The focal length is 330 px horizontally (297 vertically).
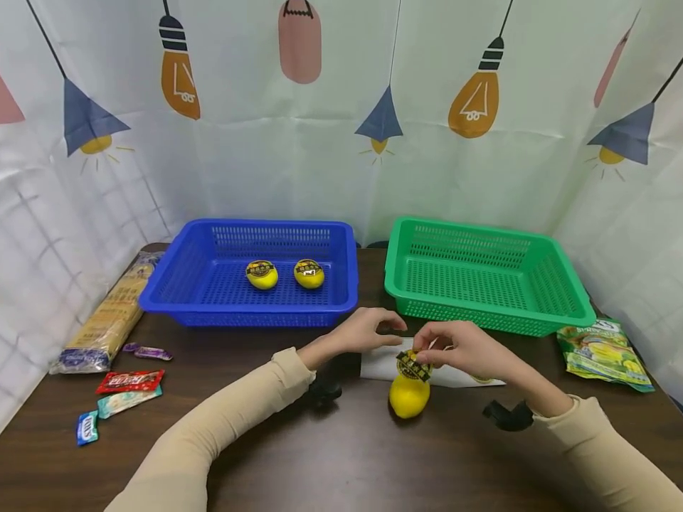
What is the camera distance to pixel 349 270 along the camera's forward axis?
607 millimetres

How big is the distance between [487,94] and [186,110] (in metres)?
0.553

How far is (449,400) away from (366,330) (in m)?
0.184

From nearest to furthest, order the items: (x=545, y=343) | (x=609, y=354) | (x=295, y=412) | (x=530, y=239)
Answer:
(x=295, y=412), (x=609, y=354), (x=545, y=343), (x=530, y=239)

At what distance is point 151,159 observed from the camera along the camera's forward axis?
68.7cm

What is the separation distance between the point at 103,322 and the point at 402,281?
0.563 meters

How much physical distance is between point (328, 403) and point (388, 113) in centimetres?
55.6

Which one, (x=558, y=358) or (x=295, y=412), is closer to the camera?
(x=295, y=412)

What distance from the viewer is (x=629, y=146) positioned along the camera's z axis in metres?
0.653

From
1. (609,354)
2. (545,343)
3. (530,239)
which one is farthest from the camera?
(530,239)

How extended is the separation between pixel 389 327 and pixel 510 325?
0.712ft

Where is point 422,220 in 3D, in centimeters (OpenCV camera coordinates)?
(18.3, -8.9, 73.8)

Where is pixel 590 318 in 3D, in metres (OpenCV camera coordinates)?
(0.407, 0.114, 0.532)

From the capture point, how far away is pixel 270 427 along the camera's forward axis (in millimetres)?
497

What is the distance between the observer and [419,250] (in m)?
0.788

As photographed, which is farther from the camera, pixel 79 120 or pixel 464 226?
pixel 464 226

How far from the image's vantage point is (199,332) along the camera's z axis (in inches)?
24.75

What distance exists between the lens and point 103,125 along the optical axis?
598 millimetres

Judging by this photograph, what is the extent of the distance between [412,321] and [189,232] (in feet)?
1.587

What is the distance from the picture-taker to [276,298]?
2.187 ft

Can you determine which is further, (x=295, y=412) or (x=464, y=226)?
(x=464, y=226)

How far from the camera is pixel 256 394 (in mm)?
408

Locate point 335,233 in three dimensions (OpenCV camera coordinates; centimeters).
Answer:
(-1.2, -5.5, 71.2)
